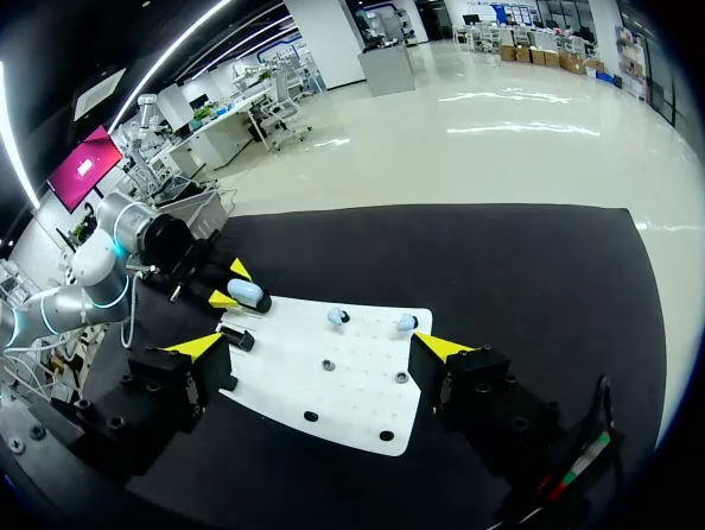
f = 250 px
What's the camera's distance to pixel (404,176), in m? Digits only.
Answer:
1.759
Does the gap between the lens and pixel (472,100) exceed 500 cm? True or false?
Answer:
false
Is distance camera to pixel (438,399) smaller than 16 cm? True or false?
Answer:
true
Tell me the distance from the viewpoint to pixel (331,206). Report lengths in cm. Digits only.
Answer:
180.7
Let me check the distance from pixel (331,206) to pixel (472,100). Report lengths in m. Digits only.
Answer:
2.276
